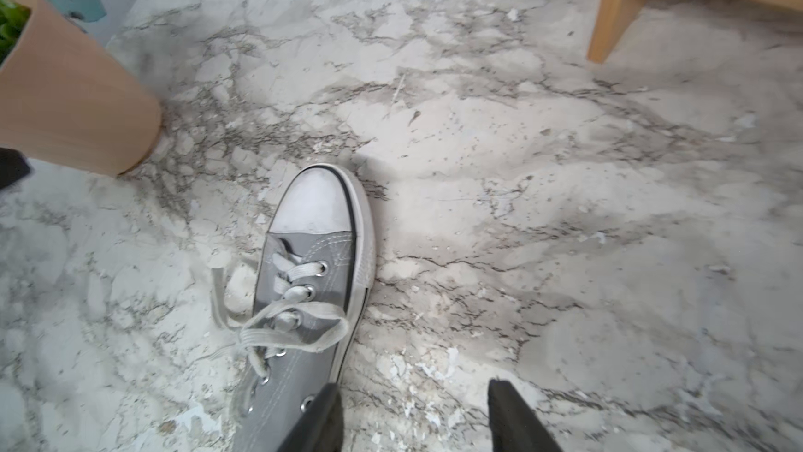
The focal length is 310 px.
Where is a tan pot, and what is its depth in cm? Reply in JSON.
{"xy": [62, 106], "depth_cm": 27.9}
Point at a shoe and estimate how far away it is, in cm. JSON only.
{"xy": [318, 256], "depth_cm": 20.1}
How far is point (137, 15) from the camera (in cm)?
47.6
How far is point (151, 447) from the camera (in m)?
0.24
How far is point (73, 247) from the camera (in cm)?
35.0
